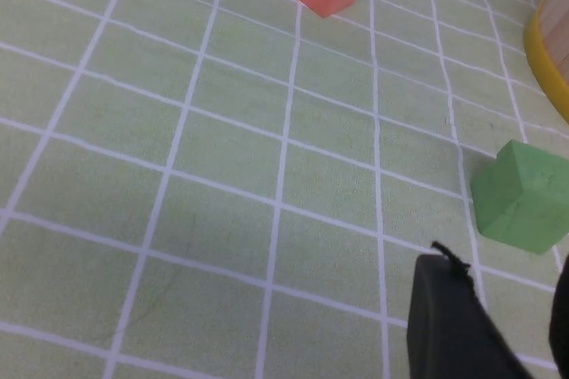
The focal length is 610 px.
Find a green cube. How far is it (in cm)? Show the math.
Pixel: (530, 197)
Endpoints: (512, 246), (546, 150)
Size in pixels = √((546 - 512)² + (246 - 150)²) = 102 px
Real size ≈ 4.8 cm
Distance = focal length · real size / size in pixels = 610 · 4.8 / 102 = 28.7 cm
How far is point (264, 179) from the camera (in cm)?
26.4
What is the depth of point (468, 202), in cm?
30.3
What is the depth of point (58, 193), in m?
0.223
